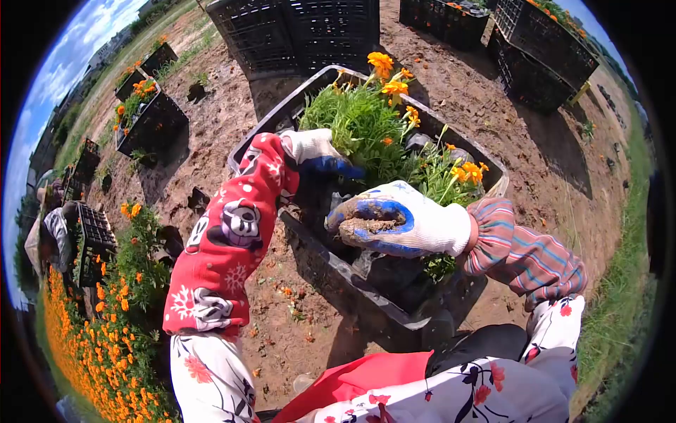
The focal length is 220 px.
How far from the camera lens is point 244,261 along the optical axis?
0.758 feet

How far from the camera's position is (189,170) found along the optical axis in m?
0.725

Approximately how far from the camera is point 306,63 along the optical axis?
68.2cm

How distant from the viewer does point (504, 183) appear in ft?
0.997

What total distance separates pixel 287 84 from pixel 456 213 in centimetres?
84.3

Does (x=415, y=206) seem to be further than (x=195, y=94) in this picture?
No

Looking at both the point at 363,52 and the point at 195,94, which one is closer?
the point at 363,52

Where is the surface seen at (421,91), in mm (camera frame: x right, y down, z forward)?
(324, -492, 646)

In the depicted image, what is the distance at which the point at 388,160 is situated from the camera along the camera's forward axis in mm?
326

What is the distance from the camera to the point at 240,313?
0.683ft

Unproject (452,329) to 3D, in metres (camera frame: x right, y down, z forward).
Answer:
(0.315, 0.281, 0.466)

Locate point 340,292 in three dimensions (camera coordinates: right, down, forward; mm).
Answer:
(18, 182, 561)

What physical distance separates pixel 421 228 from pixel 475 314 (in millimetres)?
515

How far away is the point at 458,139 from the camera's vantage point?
348 millimetres

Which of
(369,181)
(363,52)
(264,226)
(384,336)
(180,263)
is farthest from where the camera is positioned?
(363,52)

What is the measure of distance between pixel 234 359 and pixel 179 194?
81.0 centimetres

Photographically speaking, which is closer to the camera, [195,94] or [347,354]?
[347,354]

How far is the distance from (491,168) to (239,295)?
0.481m

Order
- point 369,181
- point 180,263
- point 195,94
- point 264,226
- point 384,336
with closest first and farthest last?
1. point 180,263
2. point 264,226
3. point 369,181
4. point 384,336
5. point 195,94

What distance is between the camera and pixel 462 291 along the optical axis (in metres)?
0.511

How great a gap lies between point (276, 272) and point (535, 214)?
0.903 meters

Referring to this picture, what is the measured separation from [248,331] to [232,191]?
1.766ft

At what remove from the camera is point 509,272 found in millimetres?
200
